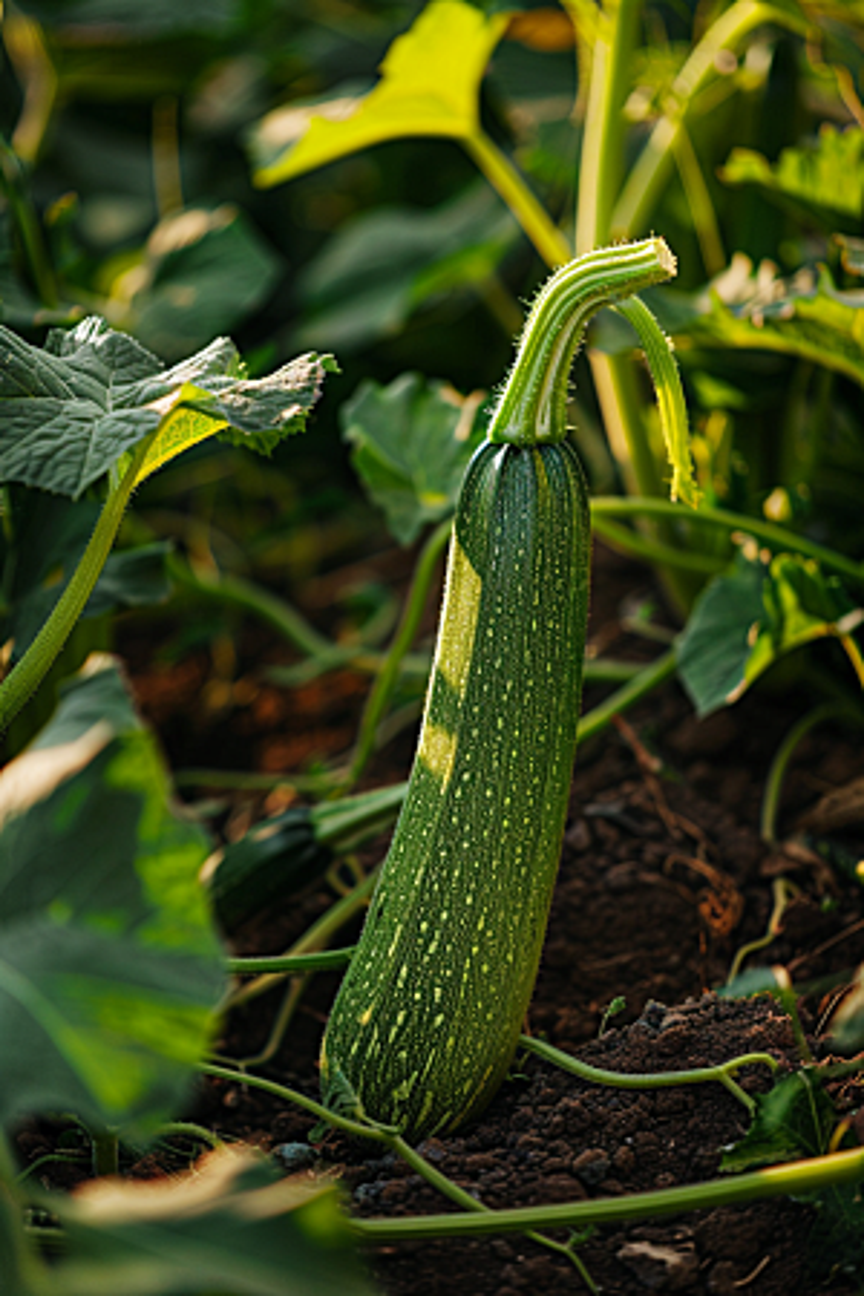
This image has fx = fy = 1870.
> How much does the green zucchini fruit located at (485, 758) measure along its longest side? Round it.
24 cm.
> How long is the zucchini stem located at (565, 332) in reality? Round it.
7 cm.
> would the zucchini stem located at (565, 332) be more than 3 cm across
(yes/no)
No.
